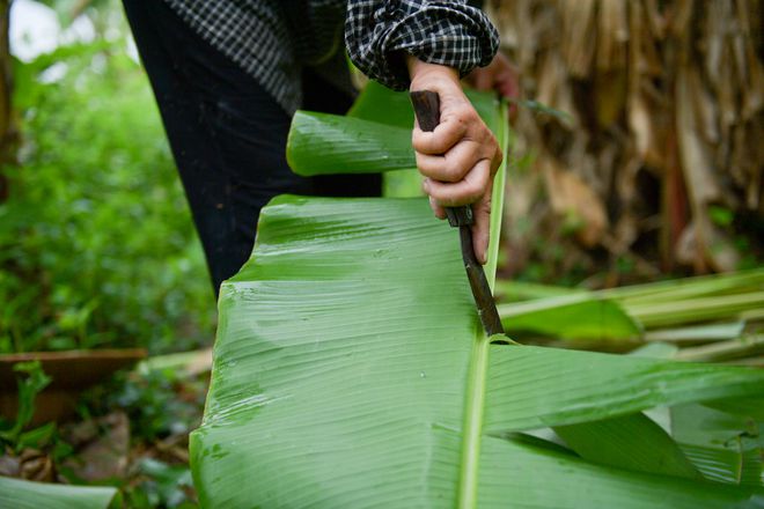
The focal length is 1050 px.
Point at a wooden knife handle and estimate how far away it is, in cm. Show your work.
Pixel: (430, 124)
Edge pixels: (420, 90), (463, 226)
Apparent size = √((463 - 420)² + (226 - 90)²) = 143 px
Actual size ≈ 11.5 cm
Distance = focal length × actual size / apparent size = 1050 × 11.5 / 143 = 84.4 cm
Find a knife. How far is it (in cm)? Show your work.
Pixel: (461, 222)
Edge pixels: (419, 90), (496, 333)
Apparent size = √((496 - 419)² + (333 - 90)²) = 255 px
Actual size ≈ 21.1 cm
Distance = focal length × actual size / apparent size = 1050 × 21.1 / 255 = 86.9 cm
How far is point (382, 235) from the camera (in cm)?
99.1
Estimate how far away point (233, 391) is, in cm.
83.6
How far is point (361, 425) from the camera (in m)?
0.80
